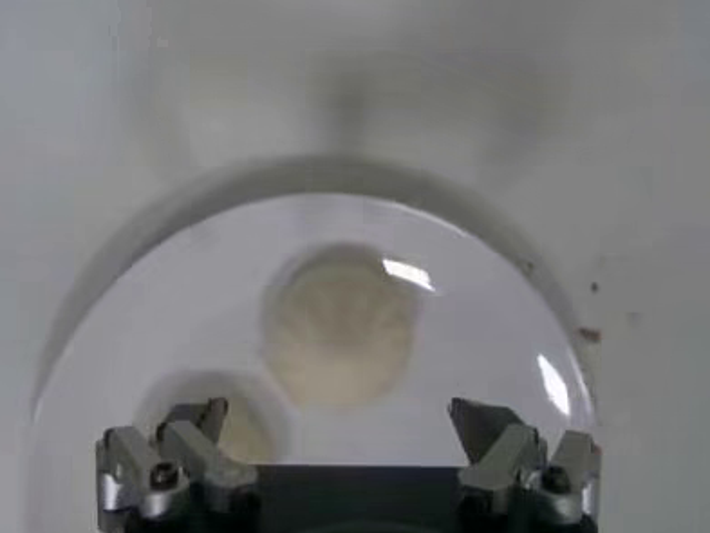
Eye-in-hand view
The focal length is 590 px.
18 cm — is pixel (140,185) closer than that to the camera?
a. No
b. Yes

a

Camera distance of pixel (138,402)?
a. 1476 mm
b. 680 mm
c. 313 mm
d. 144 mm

c

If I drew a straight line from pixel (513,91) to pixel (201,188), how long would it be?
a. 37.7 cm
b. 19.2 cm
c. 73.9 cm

b

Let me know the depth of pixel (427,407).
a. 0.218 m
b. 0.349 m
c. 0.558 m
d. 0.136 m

b

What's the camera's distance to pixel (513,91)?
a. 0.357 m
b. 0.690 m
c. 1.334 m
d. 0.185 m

a

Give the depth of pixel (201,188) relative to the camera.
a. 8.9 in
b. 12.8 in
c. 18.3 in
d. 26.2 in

b

